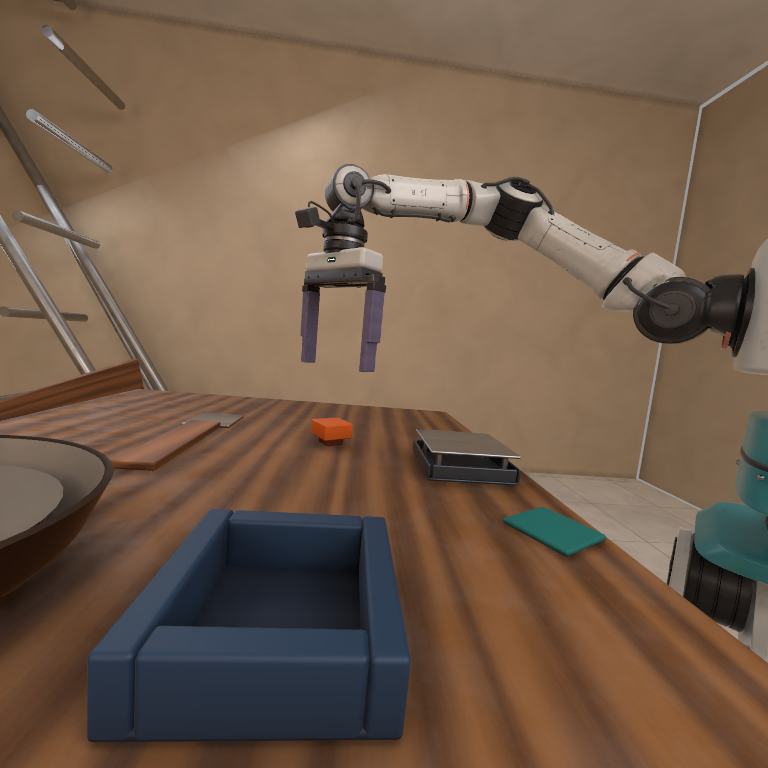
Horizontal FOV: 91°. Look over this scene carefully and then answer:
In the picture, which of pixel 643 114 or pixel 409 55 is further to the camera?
pixel 643 114

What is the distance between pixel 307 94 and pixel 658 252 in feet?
9.657

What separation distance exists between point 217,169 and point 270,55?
85.9 centimetres

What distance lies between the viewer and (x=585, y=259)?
1.913 feet

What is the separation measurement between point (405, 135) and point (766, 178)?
93.75 inches

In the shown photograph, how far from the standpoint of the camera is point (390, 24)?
7.911 feet

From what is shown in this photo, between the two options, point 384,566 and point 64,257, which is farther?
point 64,257

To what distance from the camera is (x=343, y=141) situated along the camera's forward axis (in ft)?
8.900

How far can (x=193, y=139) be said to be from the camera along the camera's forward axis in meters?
2.630

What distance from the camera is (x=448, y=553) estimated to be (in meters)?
0.315

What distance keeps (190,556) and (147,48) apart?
3646 millimetres

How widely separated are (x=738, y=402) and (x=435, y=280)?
2189mm

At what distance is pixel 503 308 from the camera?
2955 mm

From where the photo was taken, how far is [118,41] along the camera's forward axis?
252.2 centimetres

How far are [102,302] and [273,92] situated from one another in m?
1.900

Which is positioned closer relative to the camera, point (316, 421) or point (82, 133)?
point (316, 421)

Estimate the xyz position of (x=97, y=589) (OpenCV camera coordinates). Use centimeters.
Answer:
(-18.1, 13.0, 23.7)

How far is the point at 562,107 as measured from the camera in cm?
281.1

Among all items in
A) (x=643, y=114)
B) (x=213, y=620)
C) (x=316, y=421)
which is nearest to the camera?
(x=213, y=620)

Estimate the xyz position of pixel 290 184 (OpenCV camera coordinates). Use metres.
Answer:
(-0.679, -1.448, 2.717)

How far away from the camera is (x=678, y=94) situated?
279.5cm

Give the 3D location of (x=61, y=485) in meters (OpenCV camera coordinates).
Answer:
(-0.238, 0.075, 0.276)

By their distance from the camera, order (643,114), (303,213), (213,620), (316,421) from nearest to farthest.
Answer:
(213,620), (303,213), (316,421), (643,114)
